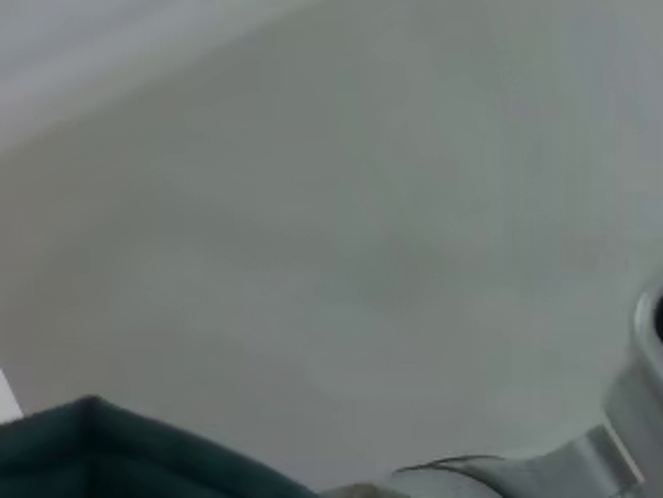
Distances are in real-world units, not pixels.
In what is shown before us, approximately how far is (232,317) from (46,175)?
26.3 cm

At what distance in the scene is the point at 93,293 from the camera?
5.337 feet

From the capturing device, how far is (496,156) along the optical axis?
157.4 centimetres

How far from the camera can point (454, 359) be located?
5.273ft

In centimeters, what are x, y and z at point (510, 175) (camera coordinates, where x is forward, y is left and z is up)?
(157.5, -19.7, 8.0)

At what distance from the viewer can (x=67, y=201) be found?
1613 mm

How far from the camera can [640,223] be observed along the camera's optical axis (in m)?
1.568

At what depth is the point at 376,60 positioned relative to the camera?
1.568 meters

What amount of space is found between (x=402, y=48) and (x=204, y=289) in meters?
0.349

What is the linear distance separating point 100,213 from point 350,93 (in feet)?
1.025

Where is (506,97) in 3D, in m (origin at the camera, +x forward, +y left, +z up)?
(1.564, -0.190, 0.165)

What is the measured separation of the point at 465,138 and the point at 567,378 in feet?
0.958

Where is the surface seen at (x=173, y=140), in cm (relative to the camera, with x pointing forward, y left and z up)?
(159.5, 17.6, 12.1)

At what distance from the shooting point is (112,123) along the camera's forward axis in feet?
5.236

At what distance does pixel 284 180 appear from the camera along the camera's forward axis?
1594 mm

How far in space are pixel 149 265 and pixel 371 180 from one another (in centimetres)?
26.9

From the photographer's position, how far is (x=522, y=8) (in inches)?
61.00

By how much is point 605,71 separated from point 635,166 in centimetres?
10.8
